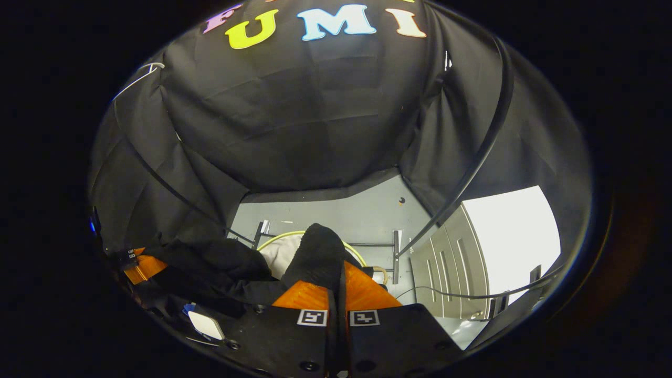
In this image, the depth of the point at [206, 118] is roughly 23.1 inches.
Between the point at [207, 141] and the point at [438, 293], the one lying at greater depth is the point at [207, 141].
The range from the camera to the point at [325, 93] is 24.5 inches.
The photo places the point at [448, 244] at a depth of 13.5 inches.
